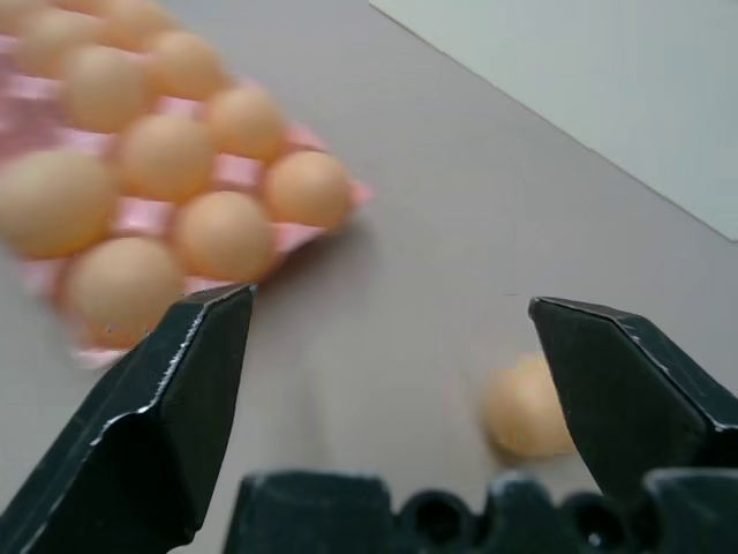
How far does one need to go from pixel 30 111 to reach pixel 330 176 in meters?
0.141

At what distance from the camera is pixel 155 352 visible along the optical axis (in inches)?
2.52

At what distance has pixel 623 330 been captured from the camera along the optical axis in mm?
72

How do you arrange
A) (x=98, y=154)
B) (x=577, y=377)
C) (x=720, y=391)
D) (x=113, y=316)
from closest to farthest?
(x=720, y=391)
(x=577, y=377)
(x=113, y=316)
(x=98, y=154)

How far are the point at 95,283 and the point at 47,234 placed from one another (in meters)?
0.032

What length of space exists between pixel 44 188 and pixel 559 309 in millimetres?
177

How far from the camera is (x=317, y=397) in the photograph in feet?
0.580

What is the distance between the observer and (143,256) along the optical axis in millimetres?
161

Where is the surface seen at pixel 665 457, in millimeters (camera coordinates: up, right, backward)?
(-25, 42, -63)

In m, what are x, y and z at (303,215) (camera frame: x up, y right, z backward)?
(0.026, -0.026, -0.199)

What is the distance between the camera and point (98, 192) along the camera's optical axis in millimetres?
176

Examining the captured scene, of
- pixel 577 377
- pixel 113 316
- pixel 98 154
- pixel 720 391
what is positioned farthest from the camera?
pixel 98 154

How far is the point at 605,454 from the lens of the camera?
0.246 feet

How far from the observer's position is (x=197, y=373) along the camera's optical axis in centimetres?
6.6

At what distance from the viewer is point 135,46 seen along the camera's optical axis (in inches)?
9.48

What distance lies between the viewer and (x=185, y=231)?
0.179m

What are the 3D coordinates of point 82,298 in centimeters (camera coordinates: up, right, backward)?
(-0.8, -9.7, -15.7)

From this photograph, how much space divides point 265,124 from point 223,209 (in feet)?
0.184

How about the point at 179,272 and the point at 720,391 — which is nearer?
the point at 720,391

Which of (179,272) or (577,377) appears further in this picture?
(179,272)

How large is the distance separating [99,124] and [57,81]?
0.037 m

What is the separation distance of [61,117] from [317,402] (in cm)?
17.3
